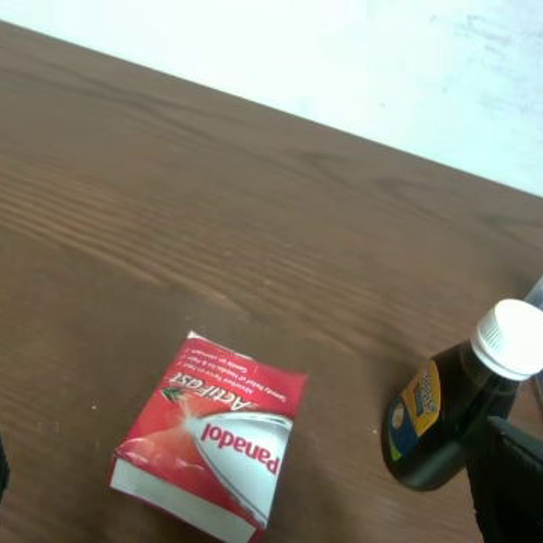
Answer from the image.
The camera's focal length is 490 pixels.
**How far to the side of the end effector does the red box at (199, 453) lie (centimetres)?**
1.1 centimetres left.

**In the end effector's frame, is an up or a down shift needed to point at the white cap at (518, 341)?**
Down.

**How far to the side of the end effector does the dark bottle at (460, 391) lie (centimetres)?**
10.8 centimetres right.

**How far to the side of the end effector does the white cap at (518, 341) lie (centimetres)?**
12.2 centimetres right.

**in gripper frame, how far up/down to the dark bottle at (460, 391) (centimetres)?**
7.5 centimetres down.

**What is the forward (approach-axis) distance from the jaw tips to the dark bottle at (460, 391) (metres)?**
Approx. 0.106 metres.

